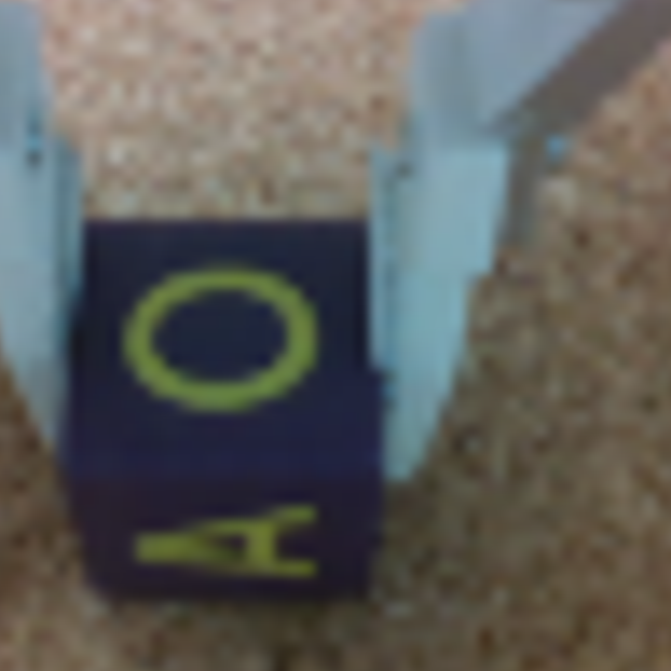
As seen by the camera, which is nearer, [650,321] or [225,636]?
[225,636]

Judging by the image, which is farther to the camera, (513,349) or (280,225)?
(513,349)

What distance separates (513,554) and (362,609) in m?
0.020

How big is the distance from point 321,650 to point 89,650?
0.093ft

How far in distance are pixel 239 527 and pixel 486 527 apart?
3.4 centimetres

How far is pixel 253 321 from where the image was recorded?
0.548 feet

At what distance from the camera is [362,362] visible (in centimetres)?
16.5

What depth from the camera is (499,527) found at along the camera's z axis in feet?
0.604

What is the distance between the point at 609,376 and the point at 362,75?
6.4 centimetres

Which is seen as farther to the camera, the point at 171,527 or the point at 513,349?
the point at 513,349

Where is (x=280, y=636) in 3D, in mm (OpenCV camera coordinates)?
(-7, 37, 175)

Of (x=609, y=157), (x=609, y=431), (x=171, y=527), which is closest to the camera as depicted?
(x=171, y=527)

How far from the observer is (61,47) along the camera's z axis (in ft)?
0.756

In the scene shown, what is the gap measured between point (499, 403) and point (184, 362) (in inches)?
1.96

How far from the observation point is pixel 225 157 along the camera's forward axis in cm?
21.7

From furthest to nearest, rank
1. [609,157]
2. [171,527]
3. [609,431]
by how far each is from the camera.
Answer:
[609,157] → [609,431] → [171,527]

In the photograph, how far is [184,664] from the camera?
0.173m

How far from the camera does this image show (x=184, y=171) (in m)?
0.216

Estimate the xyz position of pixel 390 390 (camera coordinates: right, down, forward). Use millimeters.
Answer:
(6, 6, 168)

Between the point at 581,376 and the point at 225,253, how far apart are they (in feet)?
0.180

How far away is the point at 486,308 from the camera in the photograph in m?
0.203

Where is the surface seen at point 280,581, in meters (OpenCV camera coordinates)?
(-0.007, 0.030, 0.175)

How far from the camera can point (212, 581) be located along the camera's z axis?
176 millimetres
